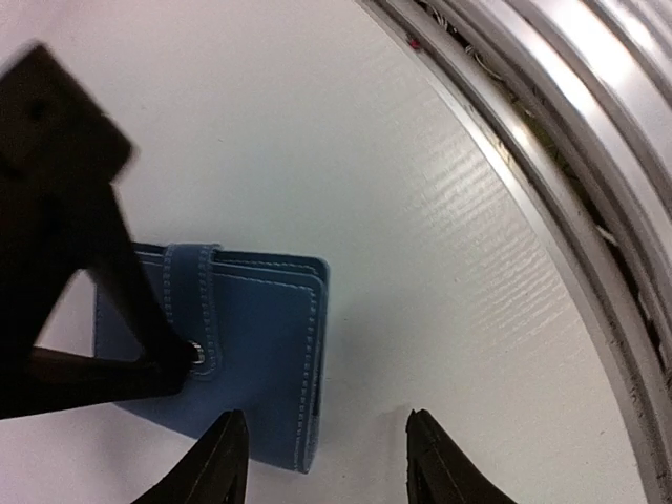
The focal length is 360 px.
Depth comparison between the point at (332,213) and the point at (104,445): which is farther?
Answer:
point at (104,445)
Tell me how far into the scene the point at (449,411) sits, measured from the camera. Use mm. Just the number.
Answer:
113
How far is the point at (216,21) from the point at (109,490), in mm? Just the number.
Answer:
272
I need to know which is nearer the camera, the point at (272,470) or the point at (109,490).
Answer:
point at (272,470)
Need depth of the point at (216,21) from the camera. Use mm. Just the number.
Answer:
148
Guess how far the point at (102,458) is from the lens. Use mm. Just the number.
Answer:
157
